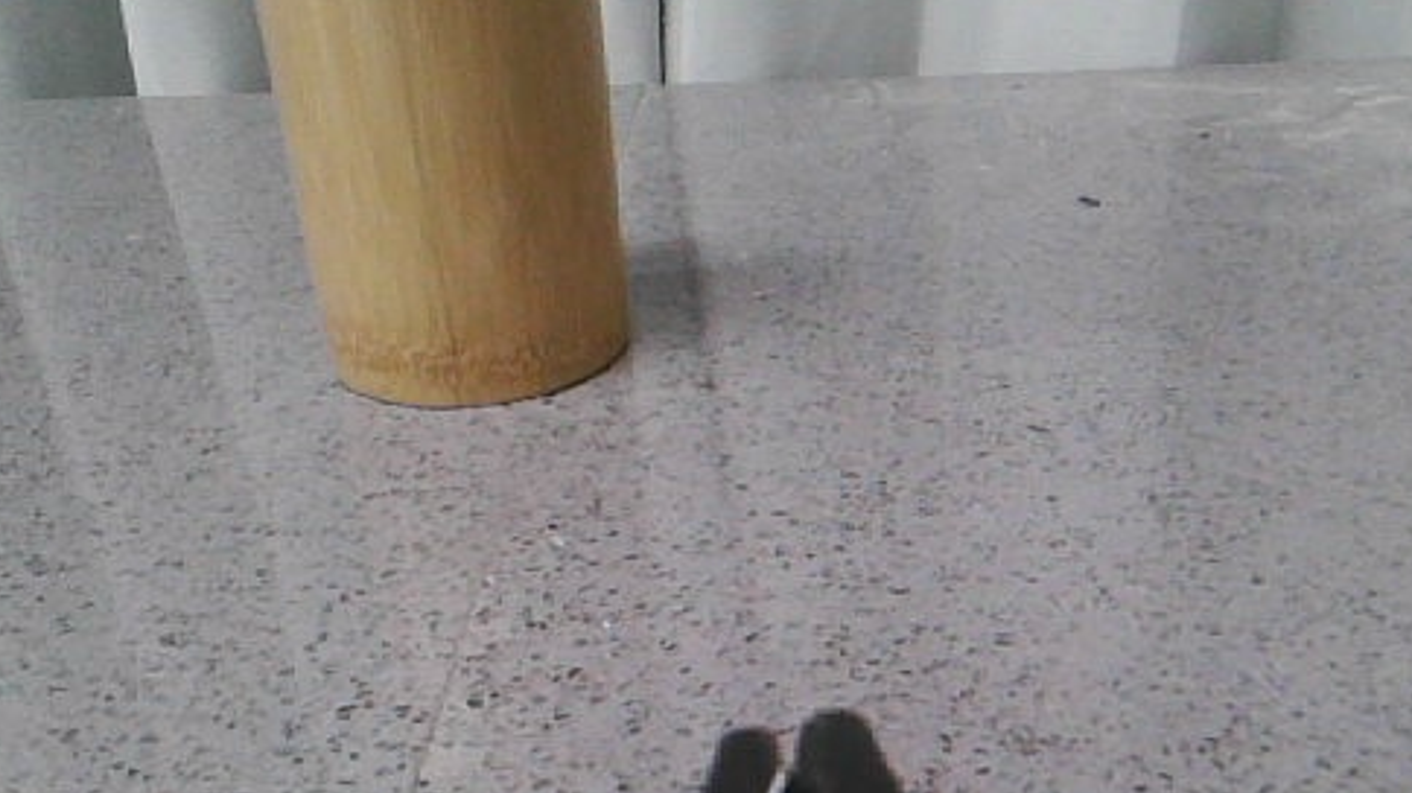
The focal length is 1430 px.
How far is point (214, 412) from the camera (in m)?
0.359
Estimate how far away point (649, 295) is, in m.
0.424
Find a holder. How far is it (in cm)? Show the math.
Position in the image: (439, 112)
Opposite edges: (285, 128), (605, 64)
Size in pixels = √((605 - 285)² + (128 - 64)²) = 326 px
Actual size ≈ 7.6 cm
Depth = focal length · actual size / size in pixels = 1430 · 7.6 / 326 = 33.3 cm
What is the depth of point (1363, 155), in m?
0.529
